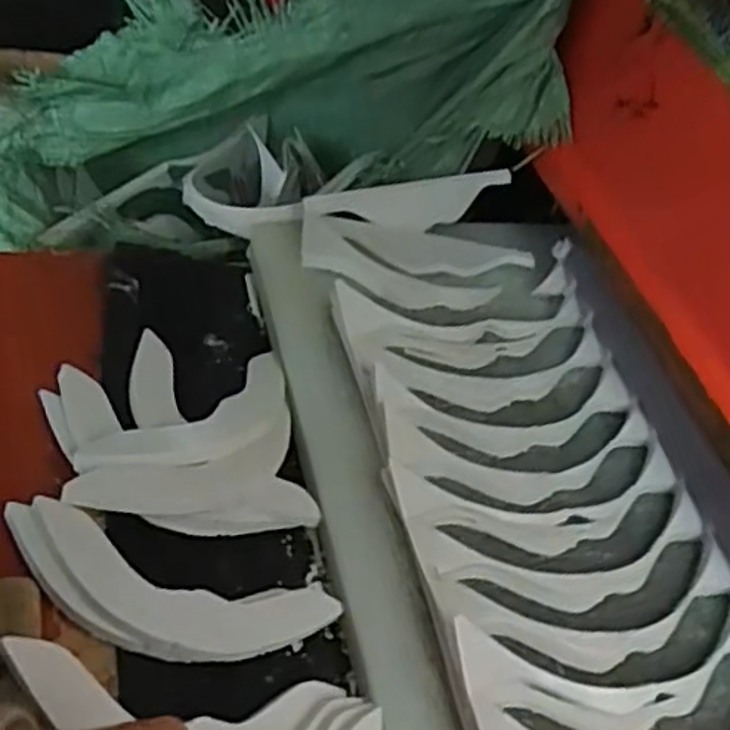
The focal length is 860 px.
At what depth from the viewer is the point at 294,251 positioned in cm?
71.5

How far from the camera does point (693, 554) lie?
59.8 centimetres

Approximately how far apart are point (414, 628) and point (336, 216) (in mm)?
359

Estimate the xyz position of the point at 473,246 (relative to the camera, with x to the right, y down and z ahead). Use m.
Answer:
(0.096, -0.105, 0.769)

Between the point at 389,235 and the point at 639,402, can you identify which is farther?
the point at 389,235

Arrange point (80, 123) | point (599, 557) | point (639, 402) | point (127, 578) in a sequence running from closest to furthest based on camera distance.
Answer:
1. point (127, 578)
2. point (599, 557)
3. point (639, 402)
4. point (80, 123)

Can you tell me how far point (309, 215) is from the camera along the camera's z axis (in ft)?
2.389

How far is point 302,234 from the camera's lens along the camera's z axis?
0.720 m

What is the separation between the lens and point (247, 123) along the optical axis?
840mm

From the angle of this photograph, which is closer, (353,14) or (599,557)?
(599,557)

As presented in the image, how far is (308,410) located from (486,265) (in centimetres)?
21.9

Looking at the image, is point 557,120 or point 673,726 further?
point 557,120

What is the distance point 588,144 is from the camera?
2.349ft

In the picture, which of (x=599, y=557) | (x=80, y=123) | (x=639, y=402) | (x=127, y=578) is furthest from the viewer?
(x=80, y=123)

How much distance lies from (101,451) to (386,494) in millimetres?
181

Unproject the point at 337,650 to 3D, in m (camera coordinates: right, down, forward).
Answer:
(-0.017, 0.176, 0.532)

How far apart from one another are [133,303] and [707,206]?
0.431 meters

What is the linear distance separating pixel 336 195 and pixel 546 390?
0.243 meters

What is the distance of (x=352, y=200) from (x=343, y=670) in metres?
0.393

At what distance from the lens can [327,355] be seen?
65.9 cm

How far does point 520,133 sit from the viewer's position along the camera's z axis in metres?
0.744

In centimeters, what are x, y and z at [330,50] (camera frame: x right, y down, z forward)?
(-3.0, -27.1, 74.5)

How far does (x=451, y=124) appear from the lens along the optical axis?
735 millimetres
